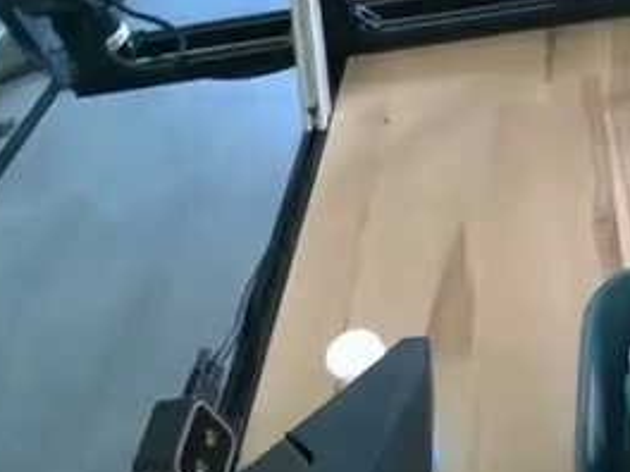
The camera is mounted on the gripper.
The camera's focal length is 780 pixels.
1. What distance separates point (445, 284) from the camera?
49.7 cm.
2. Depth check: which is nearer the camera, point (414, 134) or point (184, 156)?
Point (414, 134).
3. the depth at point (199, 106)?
246.3 cm.
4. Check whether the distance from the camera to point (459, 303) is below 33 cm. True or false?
False.
